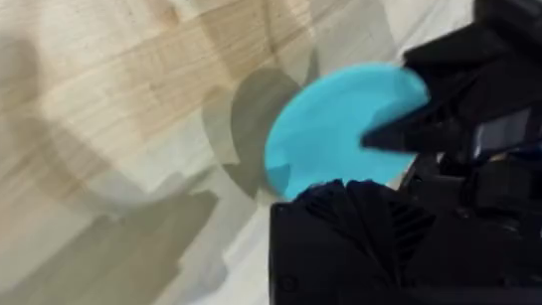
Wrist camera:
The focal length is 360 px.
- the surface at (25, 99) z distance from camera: 14.9 cm.
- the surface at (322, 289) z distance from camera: 12.2 cm.
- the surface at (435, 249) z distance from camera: 13.9 cm.
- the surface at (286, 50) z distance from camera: 28.3 cm.
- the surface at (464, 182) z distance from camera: 45.8 cm.
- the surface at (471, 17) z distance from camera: 73.2 cm.
